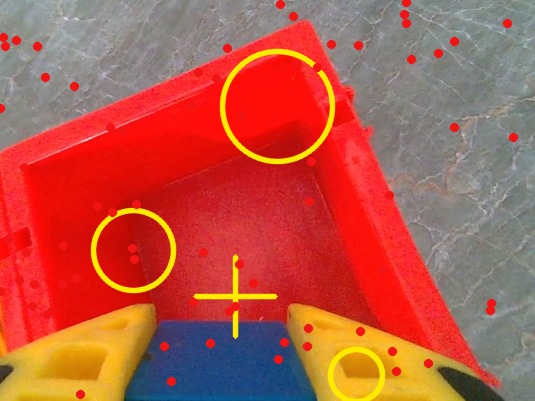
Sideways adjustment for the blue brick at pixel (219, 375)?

Left 0.1 cm

